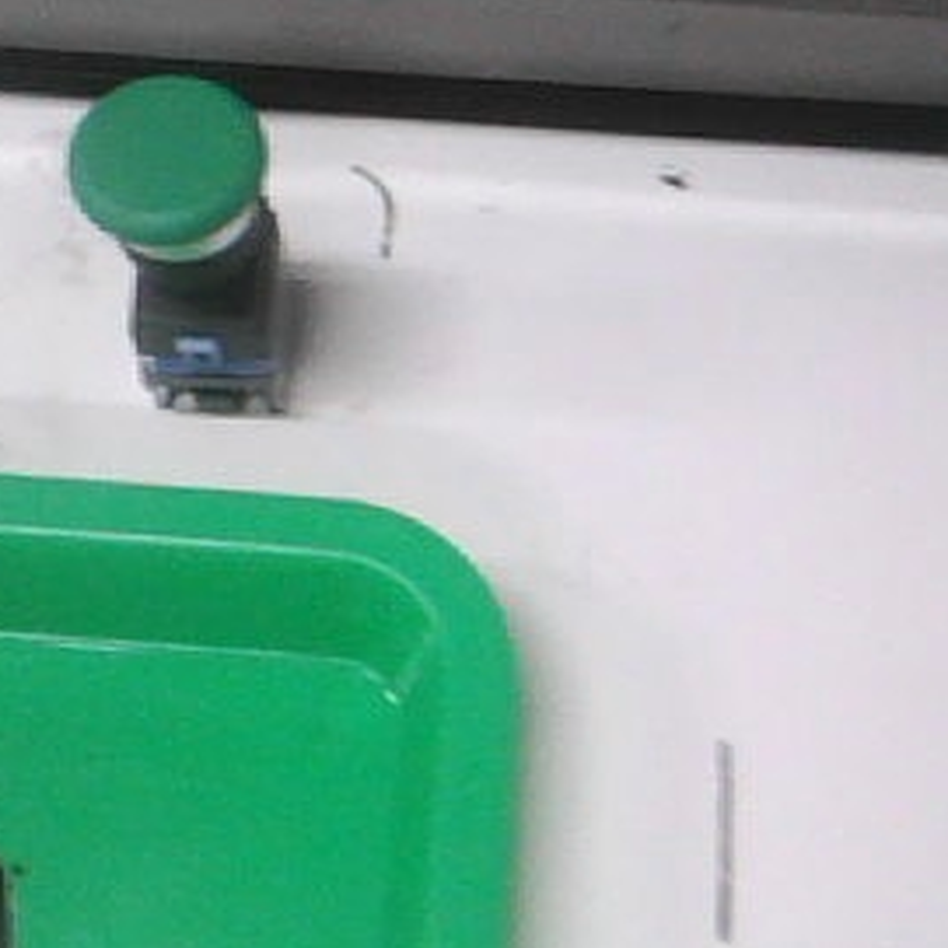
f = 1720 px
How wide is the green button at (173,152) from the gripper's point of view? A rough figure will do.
0.04 m
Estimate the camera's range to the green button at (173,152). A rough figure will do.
0.32 m
